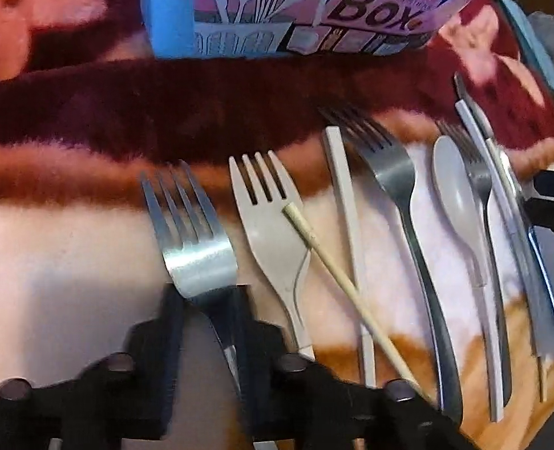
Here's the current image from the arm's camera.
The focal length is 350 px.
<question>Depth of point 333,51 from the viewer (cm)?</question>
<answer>Around 17.0 cm</answer>
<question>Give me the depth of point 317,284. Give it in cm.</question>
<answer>Around 14.2 cm</answer>
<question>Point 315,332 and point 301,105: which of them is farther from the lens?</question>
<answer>Point 301,105</answer>
